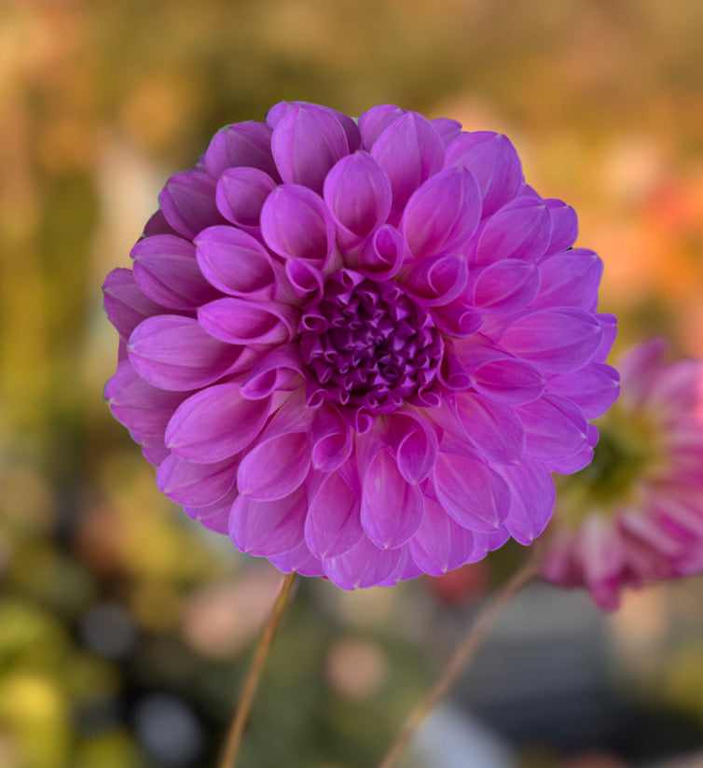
1. how wide would u say the flower petal at (179, 353) is
Use m.
0.013 meters
2. The dahlia bloom at (362, 342): how wide?
[A] 0.055 meters
[B] 0.093 meters
B
3. open gripper how much for the unopened central florets at (369, 346)?
[A] 0.120 meters
[B] 0.027 meters
[C] 0.013 meters
[D] 0.057 meters
B
